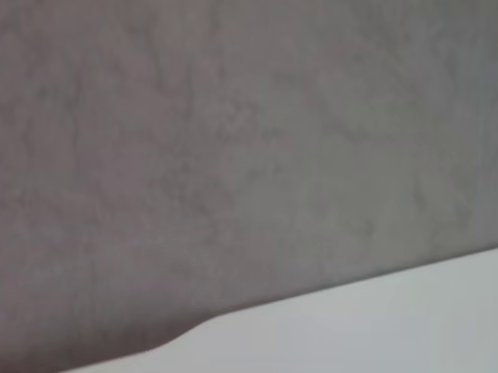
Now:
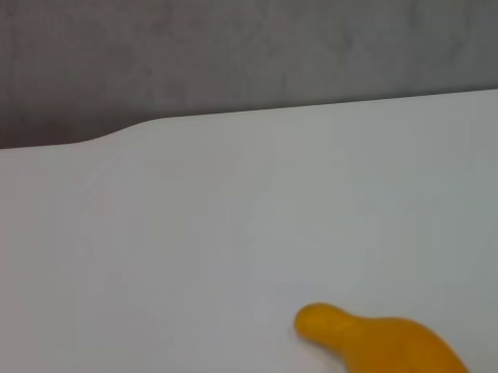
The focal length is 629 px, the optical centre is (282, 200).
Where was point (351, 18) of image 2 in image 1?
[367, 204]
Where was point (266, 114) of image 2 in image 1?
[309, 295]
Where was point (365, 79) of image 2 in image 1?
[390, 251]
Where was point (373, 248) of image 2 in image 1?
out of view
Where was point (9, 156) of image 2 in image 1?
[96, 370]
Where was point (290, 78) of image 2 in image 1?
[325, 261]
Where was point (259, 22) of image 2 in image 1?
[291, 220]
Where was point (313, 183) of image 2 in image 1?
[359, 355]
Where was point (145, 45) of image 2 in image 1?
[199, 255]
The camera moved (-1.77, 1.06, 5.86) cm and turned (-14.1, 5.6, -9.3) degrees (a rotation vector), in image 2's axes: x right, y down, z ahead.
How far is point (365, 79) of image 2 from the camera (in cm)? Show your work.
Same point in image 1: (390, 251)
Lens distortion: small
Without the rotation = (390, 251) rotated by (14.1, -5.6, 9.3) degrees = (331, 108)
Shift in x = 331 − 365 = -34 px
Pixels from centre = 331 − 282 = 49 px
Depth = (focal length × move right − pixels from centre × move ahead) ÷ shift = (629 × (-1.77) − 49 × 5.86) ÷ (-34) = (-1113.33 − 287.14) ÷ (-34) = -1400.47 ÷ (-34) = 41.2 cm
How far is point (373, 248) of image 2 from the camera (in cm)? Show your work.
Same point in image 1: out of view, so can't triangulate
Estimated depth ≈ 33.6 cm
